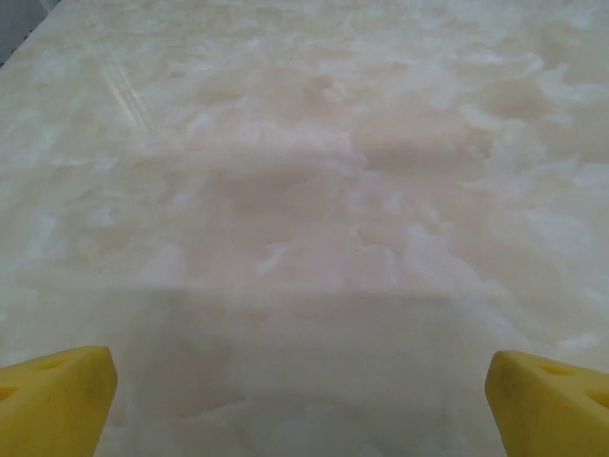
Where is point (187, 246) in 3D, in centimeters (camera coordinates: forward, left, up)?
(17.1, 5.0, -0.7)

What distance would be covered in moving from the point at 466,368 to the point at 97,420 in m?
0.115

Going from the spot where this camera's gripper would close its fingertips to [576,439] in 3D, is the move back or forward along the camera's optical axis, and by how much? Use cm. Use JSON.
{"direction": "back", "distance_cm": 2.8}

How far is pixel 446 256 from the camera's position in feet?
0.510

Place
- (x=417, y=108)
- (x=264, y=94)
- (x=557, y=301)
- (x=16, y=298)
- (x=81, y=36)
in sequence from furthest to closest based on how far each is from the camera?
(x=81, y=36) > (x=264, y=94) > (x=417, y=108) > (x=16, y=298) > (x=557, y=301)

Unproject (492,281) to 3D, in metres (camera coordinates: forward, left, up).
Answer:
(0.147, -0.077, -0.020)

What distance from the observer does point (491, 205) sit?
0.168 meters

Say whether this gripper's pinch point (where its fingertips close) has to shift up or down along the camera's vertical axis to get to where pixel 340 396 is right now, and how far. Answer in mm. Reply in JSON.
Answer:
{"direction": "down", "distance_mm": 23}

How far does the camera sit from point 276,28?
27.3 centimetres

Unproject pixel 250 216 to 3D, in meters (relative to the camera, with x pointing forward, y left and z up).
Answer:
(0.177, 0.022, 0.007)

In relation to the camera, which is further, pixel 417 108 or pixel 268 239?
pixel 417 108

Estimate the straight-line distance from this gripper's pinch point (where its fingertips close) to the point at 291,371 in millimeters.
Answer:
45

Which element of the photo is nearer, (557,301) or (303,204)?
(557,301)

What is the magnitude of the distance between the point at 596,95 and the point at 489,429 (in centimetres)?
18.9

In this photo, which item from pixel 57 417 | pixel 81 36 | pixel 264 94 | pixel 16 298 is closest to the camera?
pixel 57 417

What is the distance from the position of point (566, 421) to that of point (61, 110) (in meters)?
0.290

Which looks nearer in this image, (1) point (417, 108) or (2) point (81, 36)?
(1) point (417, 108)

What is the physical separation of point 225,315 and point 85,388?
0.230 ft

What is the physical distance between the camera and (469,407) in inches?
4.86

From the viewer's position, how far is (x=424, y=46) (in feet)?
0.795

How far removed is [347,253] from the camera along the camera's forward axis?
0.528ft

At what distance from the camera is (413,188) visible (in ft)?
0.582

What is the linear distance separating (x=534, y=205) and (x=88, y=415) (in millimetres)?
182

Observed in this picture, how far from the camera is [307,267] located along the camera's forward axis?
15.9 cm

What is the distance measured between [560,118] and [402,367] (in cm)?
15.9

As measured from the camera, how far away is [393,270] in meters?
0.154

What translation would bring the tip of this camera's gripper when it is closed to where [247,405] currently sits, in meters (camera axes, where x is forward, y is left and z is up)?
(0.037, 0.018, -0.026)
